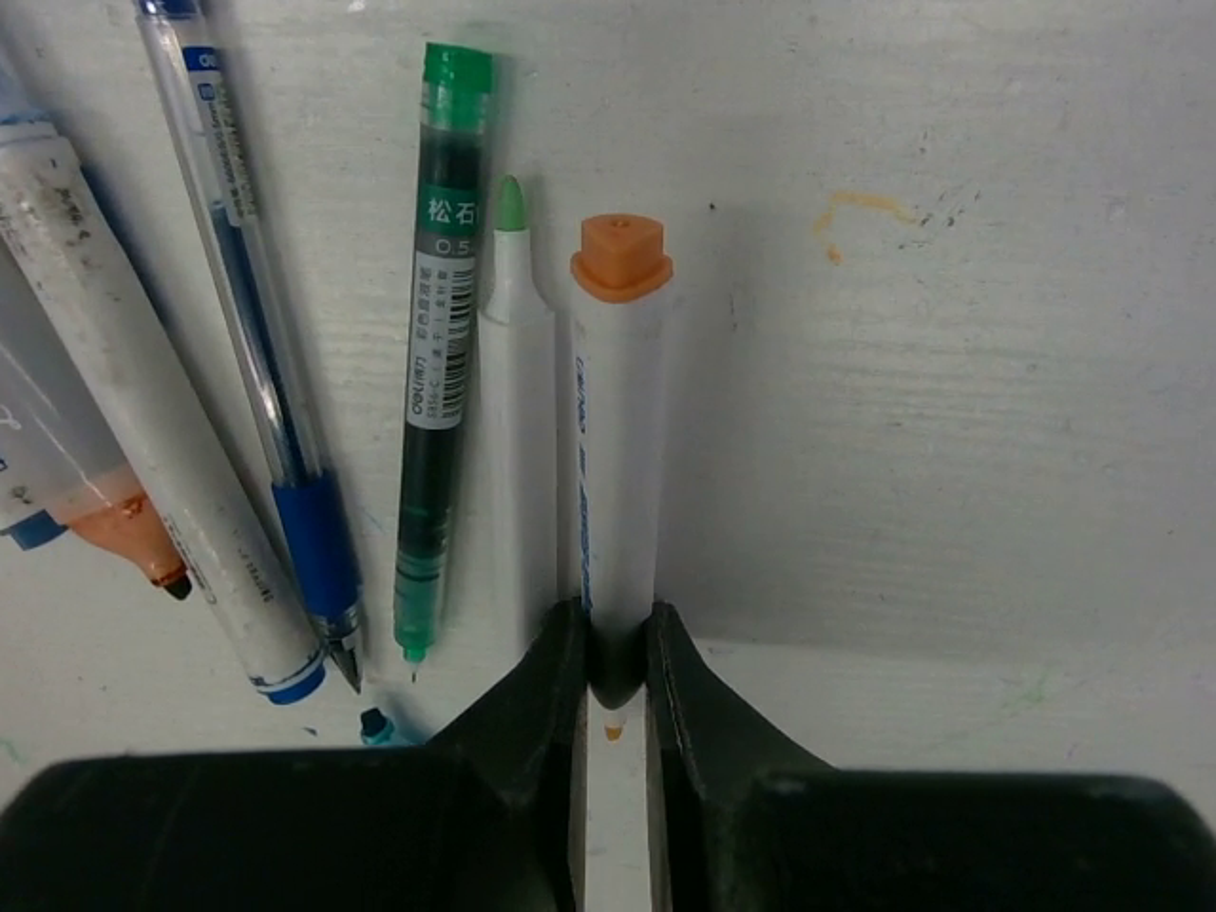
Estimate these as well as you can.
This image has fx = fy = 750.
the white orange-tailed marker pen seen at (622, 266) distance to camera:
10 centimeters
